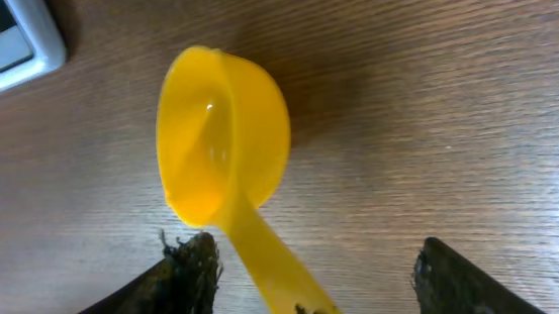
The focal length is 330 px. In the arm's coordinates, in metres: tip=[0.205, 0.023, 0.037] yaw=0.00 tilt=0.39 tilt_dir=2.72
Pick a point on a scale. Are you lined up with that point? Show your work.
Scale: pixel (32, 46)
Spot straight below the gripper: (361, 185)
Offset right in the picture ≈ -0.172 m
Offset up in the picture ≈ 0.057 m
Picture right, in the arm's axes = (cos(yaw), sin(yaw)) = (cos(0.00), sin(0.00)) = (1.000, 0.000)
Picture up, in the arm's axes = (-sin(yaw), cos(yaw)) = (0.000, 1.000)
Move = offset right × picture right + offset up × picture up = -0.172 × (1.000, 0.000) + 0.057 × (0.000, 1.000) = (-0.172, 0.057) m
New position = tip + move = (0.205, 0.023) + (-0.172, 0.057) = (0.033, 0.080) m
Distance to move = √((-0.172)² + 0.057²) = 0.181 m
Lined up (within 0.02 m)? 0.181 ≥ 0.02, so no
